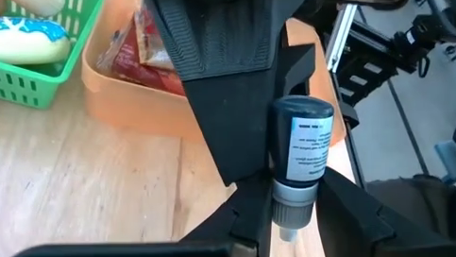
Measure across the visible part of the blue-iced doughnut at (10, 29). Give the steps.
Real span: about 3.1 cm
Opposite edges: (13, 63), (15, 18)
Span in the image = sqrt((15 - 13)^2 + (63 - 18)^2) = 45 px
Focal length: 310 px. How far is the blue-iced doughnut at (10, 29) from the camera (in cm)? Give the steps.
Depth = focal length * real span / span in the image = 310 * 3.1 / 45 = 21.4 cm
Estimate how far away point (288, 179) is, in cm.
9.3
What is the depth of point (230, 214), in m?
0.071
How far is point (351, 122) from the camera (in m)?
0.466
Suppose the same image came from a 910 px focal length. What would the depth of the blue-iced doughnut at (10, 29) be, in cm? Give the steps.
Depth = focal length * real span / span in the image = 910 * 3.1 / 45 = 62.7 cm
